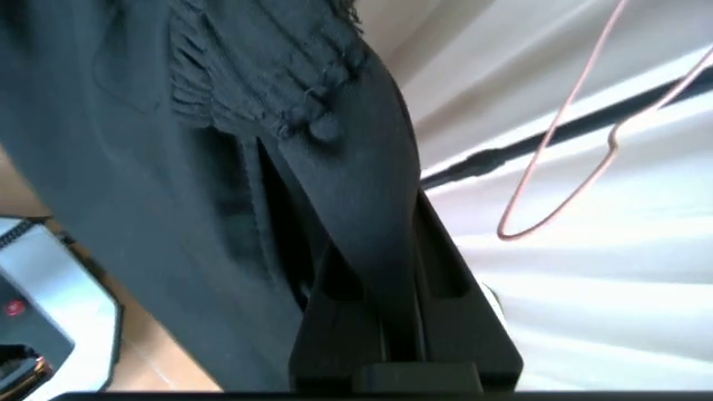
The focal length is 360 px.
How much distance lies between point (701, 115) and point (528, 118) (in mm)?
225

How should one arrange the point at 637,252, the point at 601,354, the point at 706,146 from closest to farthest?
1. the point at 706,146
2. the point at 637,252
3. the point at 601,354

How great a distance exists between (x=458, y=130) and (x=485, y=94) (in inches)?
5.04

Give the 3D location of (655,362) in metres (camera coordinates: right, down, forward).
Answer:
(0.633, 0.338, 0.747)

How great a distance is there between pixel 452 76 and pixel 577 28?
0.226 m

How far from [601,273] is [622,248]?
0.093 m

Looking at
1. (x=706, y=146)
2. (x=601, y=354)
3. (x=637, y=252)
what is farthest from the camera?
(x=601, y=354)

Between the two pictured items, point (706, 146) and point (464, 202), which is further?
point (464, 202)

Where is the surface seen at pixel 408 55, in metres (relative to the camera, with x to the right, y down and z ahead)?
(0.109, -0.302, 0.735)

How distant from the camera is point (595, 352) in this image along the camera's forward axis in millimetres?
881

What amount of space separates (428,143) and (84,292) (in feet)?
2.738

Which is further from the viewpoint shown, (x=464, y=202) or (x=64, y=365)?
(x=464, y=202)

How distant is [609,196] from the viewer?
0.600 meters

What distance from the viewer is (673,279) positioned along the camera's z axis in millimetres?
607

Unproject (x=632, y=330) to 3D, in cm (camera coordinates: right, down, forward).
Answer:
(58.3, 27.0, 74.6)

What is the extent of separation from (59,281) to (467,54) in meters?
0.916

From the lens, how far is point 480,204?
921 millimetres

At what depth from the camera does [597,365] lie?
91.7 centimetres

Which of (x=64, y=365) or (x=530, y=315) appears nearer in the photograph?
(x=64, y=365)

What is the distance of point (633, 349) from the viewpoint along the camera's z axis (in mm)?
775

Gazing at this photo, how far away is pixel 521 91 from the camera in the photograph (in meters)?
0.598

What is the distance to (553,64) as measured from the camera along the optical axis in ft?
1.731

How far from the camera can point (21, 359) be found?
717mm
